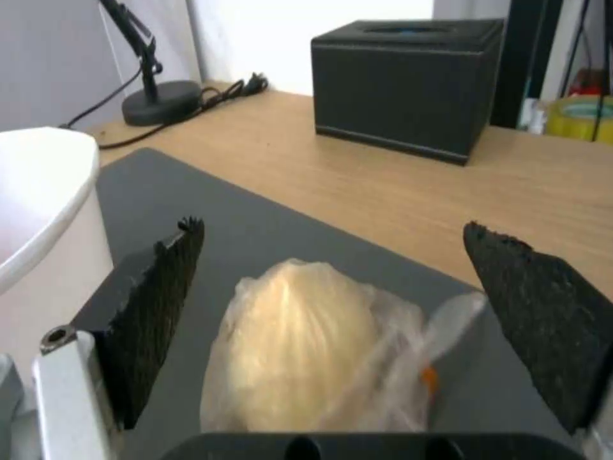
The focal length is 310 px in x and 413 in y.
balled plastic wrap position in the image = (307, 351)
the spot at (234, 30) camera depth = 0.65m
